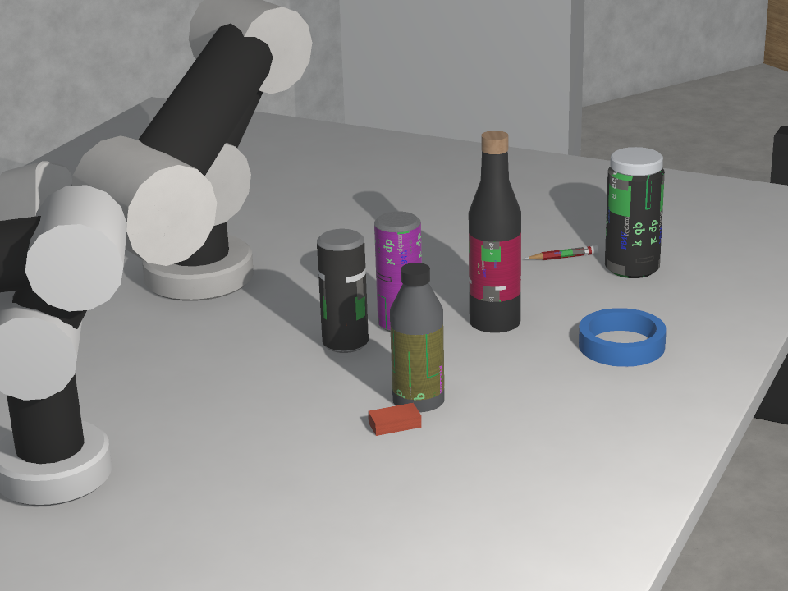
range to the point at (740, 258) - 1.97 m
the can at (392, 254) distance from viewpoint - 1.76 m
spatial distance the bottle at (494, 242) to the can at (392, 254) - 0.12 m
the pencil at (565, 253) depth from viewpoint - 1.98 m
